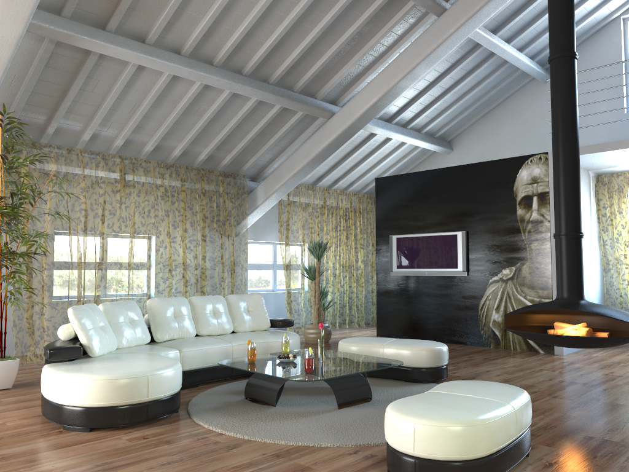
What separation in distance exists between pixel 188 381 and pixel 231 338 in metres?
0.71

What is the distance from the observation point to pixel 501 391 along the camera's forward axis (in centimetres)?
315

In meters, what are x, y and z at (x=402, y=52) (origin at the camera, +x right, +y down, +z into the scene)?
(1.10, -2.30, 6.83)

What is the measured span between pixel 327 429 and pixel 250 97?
15.6ft

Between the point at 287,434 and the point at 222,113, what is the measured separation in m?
4.84

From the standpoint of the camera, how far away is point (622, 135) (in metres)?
8.01

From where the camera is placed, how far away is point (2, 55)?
4.61 metres

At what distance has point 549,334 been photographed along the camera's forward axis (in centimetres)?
456

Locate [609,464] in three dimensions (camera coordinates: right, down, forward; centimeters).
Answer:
(160, 125, 297)

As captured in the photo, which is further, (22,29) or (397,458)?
(22,29)

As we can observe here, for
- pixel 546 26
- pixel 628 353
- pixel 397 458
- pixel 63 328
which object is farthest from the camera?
pixel 546 26

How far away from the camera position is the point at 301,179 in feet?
27.4

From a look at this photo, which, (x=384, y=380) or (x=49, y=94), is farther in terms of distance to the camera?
(x=49, y=94)

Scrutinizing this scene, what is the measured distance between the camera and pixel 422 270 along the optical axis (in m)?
8.28

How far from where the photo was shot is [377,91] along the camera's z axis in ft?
23.2

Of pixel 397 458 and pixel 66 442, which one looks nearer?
pixel 397 458

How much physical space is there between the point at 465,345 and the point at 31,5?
258 inches

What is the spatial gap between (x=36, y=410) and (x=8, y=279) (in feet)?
4.85

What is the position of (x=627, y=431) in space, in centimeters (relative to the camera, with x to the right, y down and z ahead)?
(206, 129, 359)

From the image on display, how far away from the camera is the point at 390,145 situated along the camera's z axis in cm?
952

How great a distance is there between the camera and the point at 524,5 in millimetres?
7262

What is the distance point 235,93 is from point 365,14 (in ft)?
6.14

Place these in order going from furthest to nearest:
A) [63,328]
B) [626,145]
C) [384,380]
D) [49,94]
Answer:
[626,145] → [49,94] → [384,380] → [63,328]
